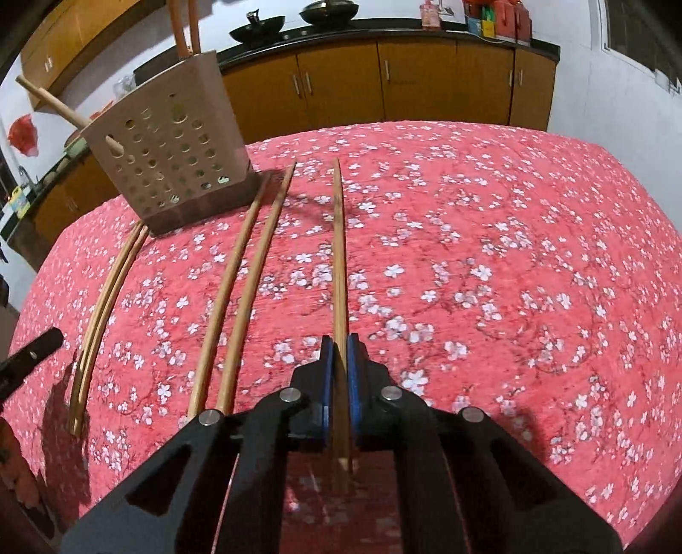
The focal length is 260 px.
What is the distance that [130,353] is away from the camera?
140 millimetres

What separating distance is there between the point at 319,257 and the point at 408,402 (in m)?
0.113

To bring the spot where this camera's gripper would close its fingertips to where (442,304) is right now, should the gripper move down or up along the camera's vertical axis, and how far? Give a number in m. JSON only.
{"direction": "up", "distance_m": 0.022}

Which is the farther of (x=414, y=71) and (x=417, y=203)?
(x=414, y=71)

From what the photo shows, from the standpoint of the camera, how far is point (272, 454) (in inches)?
2.11

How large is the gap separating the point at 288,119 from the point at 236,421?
135.7cm

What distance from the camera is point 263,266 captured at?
0.555ft

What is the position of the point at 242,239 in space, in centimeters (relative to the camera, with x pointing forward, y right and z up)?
(18.4, -7.2, 2.8)

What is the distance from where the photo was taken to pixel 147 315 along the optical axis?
0.521 feet

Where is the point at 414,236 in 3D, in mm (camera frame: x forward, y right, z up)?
(168, 48, 27)

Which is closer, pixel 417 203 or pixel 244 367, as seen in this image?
pixel 244 367

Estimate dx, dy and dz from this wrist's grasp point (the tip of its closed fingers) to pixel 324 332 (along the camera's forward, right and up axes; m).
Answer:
(0.006, -0.009, 0.008)

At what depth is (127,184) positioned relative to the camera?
0.557ft

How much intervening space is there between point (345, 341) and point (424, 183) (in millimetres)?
151

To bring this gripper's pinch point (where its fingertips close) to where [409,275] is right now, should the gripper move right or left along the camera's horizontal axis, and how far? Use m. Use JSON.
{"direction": "right", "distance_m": 0.039}

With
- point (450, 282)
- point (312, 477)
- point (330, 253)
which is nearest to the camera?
point (312, 477)

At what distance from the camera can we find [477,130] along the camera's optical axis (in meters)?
0.273

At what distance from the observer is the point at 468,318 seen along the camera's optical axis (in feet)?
0.416

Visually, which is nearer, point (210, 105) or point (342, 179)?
point (210, 105)

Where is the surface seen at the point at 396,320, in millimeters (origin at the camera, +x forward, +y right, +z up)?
(133, 29, -22)

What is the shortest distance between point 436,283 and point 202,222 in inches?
8.08

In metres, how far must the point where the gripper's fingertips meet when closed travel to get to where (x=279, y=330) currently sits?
0.037

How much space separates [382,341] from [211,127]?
18.9 centimetres

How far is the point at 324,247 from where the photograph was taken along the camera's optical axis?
0.172m

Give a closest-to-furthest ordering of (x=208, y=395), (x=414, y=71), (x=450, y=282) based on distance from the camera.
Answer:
(x=208, y=395), (x=450, y=282), (x=414, y=71)

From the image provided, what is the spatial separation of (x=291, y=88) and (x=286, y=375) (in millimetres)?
1291

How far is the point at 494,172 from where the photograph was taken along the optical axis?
0.679 ft
